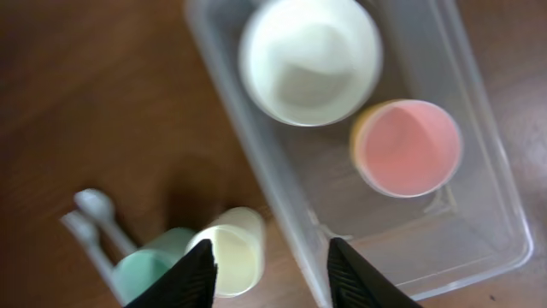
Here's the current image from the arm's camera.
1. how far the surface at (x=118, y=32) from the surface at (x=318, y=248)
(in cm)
36.9
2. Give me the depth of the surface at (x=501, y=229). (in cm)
32.2
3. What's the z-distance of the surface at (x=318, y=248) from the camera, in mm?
355
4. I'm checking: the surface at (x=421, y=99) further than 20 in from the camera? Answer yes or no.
No
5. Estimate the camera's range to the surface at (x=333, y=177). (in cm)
33.6
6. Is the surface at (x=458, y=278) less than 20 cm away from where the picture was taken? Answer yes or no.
No
